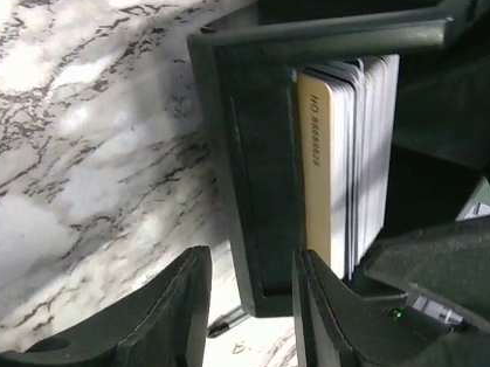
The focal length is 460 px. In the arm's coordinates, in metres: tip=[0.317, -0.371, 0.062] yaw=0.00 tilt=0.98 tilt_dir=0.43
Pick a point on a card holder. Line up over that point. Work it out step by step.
Card holder: at (257, 149)
Spot straight below the gripper: (162, 218)
Error right in the picture ≈ 0.009 m
Error up in the picture ≈ 0.035 m
Picture right, in the arm's axes = (cos(yaw), sin(yaw)) = (cos(0.00), sin(0.00)) = (1.000, 0.000)
Picture up, in the arm's axes = (-sin(yaw), cos(yaw)) = (0.000, 1.000)
Move = error right × picture right + error up × picture up = 0.009 × (1.000, 0.000) + 0.035 × (0.000, 1.000) = (0.009, 0.035) m
New position = tip + move = (0.317, -0.371) + (0.009, 0.035) = (0.326, -0.336) m
Distance to move = √(0.009² + 0.035²) = 0.036 m
Lined up before the move (within 0.02 m)? 0.036 ≥ 0.02, so no
